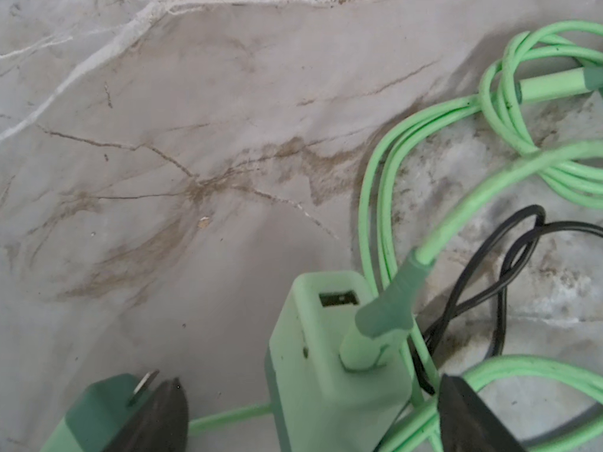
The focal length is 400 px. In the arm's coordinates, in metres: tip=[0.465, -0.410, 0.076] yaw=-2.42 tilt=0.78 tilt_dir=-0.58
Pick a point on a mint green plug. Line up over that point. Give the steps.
Mint green plug: pixel (325, 376)
Going straight down, the gripper lands at: (316, 396)
Offset right in the picture ~ 0.002 m
Offset up in the picture ~ 0.005 m
Picture right, in the arm's axes = (cos(yaw), sin(yaw)) = (cos(-2.42), sin(-2.42)) = (-0.751, -0.661)
Picture up, in the arm's axes = (-sin(yaw), cos(yaw)) = (0.661, -0.751)
Move = offset right * picture right + offset up * picture up = 0.002 * (-0.751, -0.661) + 0.005 * (0.661, -0.751) = (0.002, -0.005) m
Goal = tip + move = (0.465, -0.410) + (0.002, -0.005) = (0.467, -0.415) m
Distance to move = sqrt(0.002**2 + (-0.005)**2) = 0.005 m
Lined up already (within 0.02 m)? 0.005 < 0.02, so yes
